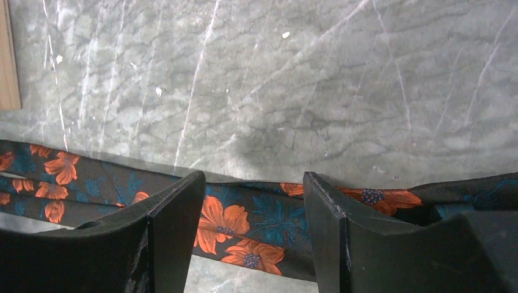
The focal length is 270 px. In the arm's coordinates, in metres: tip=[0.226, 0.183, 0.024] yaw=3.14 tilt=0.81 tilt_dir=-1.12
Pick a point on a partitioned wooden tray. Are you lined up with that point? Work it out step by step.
Partitioned wooden tray: pixel (10, 88)
Spot straight below the gripper: (266, 171)
Offset right in the picture ≈ -0.255 m
Offset up in the picture ≈ 0.056 m
Picture right, in the arm's axes = (cos(yaw), sin(yaw)) = (cos(3.14), sin(3.14)) = (-1.000, 0.002)
Picture up, in the arm's axes = (-sin(yaw), cos(yaw)) = (-0.002, -1.000)
Move = offset right × picture right + offset up × picture up = -0.255 × (-1.000, 0.002) + 0.056 × (-0.002, -1.000) = (0.255, -0.057) m
Goal = tip + move = (0.226, 0.183) + (0.255, -0.057) = (0.481, 0.126) m
Distance to move = √(0.255² + (-0.057)²) = 0.261 m
Lined up (within 0.02 m)? 0.261 ≥ 0.02, so no
